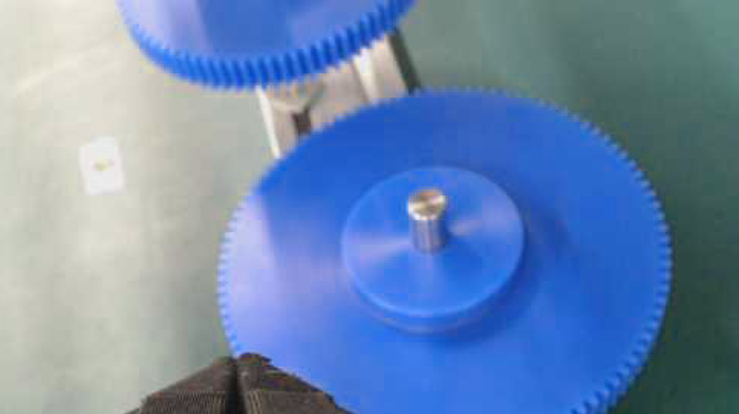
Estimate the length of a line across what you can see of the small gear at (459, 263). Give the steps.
True size ≈ 14.3 cm
Edge pixels: (274, 168), (645, 358)
Apparent size = √((645 − 274)² + (358 − 168)²) = 417 px
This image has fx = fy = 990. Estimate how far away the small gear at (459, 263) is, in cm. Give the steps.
Depth = focal length × true size ÷ apparent size = 990 × 14.3 ÷ 417 = 33.9 cm
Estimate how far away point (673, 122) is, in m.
0.395
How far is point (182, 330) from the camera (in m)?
0.401
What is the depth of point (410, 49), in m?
0.444
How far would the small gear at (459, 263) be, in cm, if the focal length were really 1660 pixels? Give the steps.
Depth = focal length × true size ÷ apparent size = 1660 × 14.3 ÷ 417 = 56.9 cm
